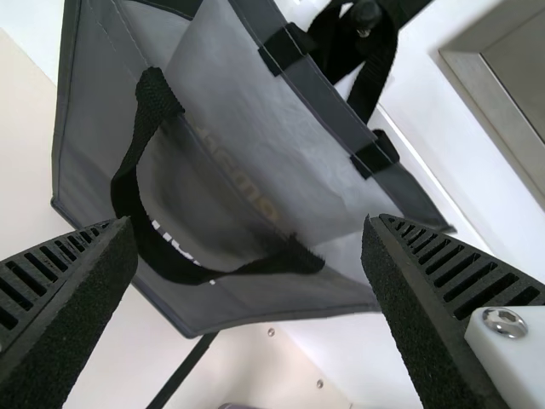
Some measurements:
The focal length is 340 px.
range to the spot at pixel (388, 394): 56 centimetres
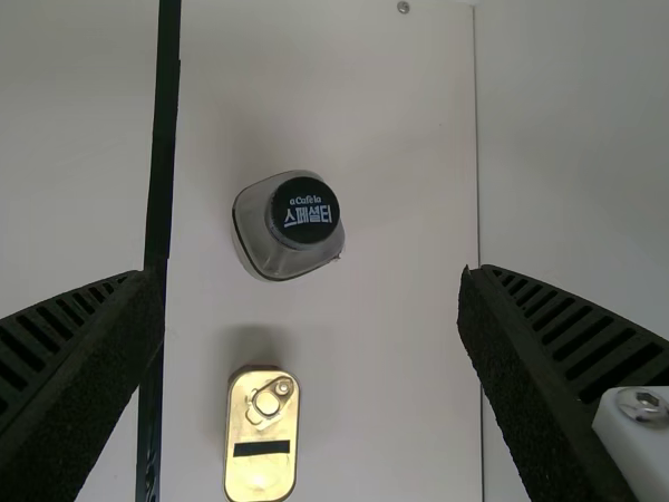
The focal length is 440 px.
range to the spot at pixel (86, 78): 37 centimetres
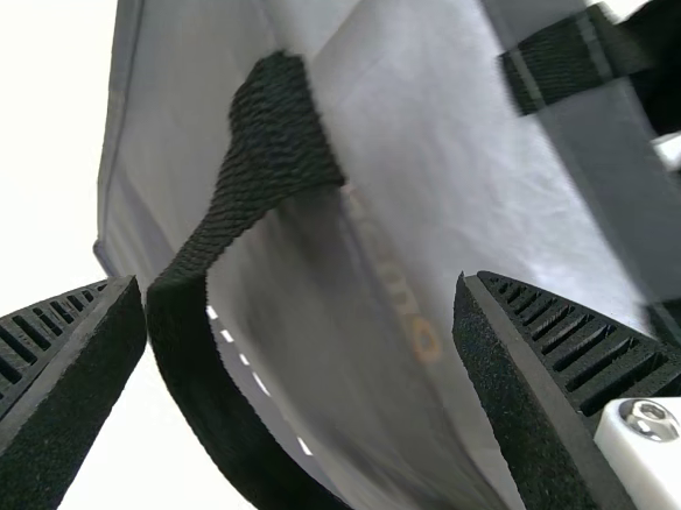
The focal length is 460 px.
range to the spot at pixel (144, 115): 21 centimetres
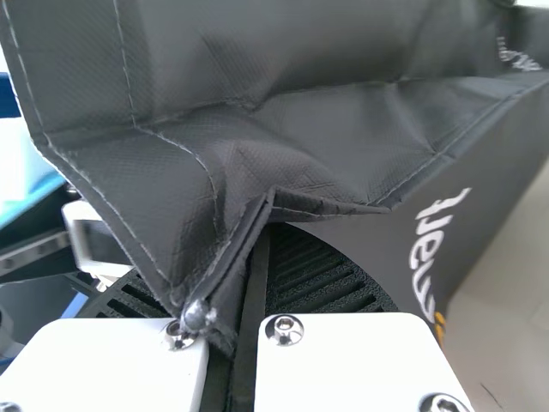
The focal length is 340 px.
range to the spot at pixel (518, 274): 31 centimetres
